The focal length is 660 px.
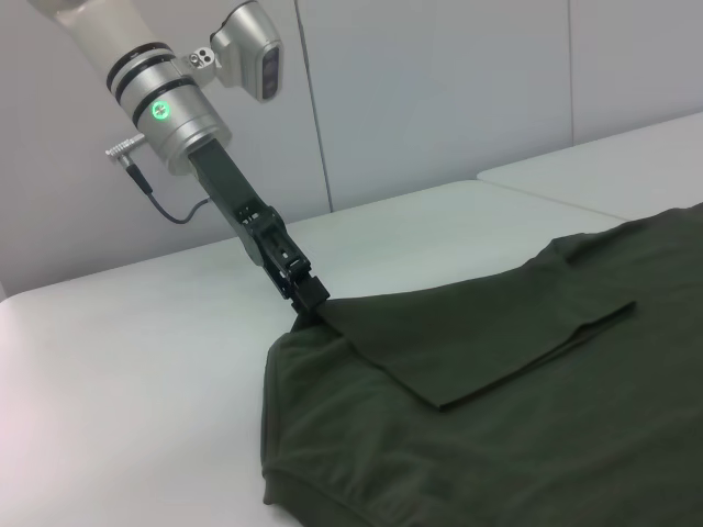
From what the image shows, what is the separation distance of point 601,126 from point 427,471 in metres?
0.818

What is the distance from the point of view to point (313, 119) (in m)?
0.851

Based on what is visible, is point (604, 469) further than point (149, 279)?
No

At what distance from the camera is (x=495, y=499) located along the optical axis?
0.318 meters

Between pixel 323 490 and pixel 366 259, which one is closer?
pixel 323 490

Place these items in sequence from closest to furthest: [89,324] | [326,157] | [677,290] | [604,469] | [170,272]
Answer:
[604,469]
[677,290]
[89,324]
[170,272]
[326,157]

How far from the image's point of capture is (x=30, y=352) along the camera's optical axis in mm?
582

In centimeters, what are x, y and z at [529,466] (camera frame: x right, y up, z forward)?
(8.7, -10.2, 33.8)

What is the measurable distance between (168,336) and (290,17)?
435 mm

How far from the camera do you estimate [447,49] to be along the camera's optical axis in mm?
887

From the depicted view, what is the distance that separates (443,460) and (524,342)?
0.138 metres

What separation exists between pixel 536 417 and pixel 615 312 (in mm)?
143

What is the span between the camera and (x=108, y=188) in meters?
0.781

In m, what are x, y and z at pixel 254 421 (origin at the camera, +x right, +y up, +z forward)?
(-0.066, -0.099, 0.425)

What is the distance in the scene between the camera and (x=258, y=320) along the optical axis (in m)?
0.573

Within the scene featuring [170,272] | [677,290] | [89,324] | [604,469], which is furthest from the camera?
[170,272]

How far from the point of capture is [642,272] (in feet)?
1.757

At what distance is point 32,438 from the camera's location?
445 mm

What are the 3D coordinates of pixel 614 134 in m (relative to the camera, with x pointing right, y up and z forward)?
(0.394, 0.201, 1.029)

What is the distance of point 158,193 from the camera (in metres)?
0.803

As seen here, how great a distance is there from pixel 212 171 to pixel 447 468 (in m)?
0.292

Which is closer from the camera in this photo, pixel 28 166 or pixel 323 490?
pixel 323 490

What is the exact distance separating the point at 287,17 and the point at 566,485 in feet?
2.140
